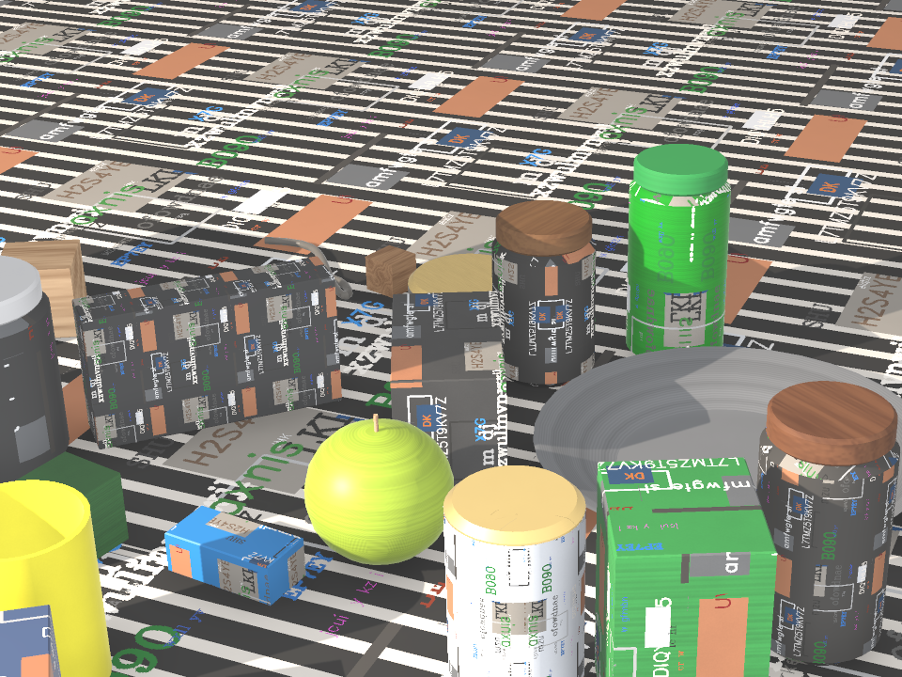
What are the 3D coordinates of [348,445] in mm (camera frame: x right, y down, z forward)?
(-56, 58, 937)

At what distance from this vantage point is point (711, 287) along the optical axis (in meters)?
1.141

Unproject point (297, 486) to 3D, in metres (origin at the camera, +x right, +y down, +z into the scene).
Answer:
(-0.093, 0.090, 1.043)

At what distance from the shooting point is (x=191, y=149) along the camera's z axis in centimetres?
157.2

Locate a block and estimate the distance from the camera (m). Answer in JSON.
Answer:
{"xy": [389, 270], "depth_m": 1.269}

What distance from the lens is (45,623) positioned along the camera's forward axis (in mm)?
791

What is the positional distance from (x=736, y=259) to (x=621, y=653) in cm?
60.1

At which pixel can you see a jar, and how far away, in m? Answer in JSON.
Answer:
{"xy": [829, 517], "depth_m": 0.828}

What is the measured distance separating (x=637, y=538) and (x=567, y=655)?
0.078m

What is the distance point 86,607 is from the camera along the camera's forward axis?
2.778ft

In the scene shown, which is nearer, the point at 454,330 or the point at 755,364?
the point at 454,330

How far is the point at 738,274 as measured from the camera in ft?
4.266

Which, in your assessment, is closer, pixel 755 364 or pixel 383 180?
pixel 755 364

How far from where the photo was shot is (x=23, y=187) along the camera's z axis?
1.498 meters

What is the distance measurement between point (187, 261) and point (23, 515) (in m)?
0.490

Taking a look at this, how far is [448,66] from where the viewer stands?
5.821 feet

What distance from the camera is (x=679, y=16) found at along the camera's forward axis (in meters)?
1.914

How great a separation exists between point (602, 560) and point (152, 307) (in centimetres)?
37.8

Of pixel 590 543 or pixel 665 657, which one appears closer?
pixel 665 657
